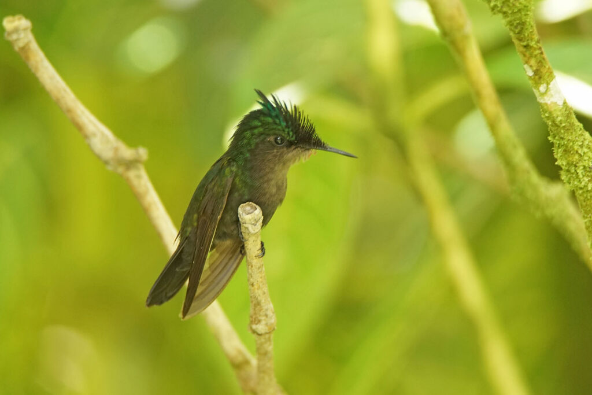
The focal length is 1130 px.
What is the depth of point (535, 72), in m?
0.295
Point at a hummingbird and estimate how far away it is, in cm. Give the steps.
Pixel: (224, 198)
Opposite edges: (158, 304), (295, 105)
Apparent size = sqrt((295 - 158)^2 + (304 - 105)^2) = 242 px
Physical size: about 7.3 cm
Distance from the camera = focal length * physical size / apparent size = 1130 * 7.3 / 242 = 34.1 cm
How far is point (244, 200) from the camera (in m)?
0.340
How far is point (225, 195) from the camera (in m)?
0.338
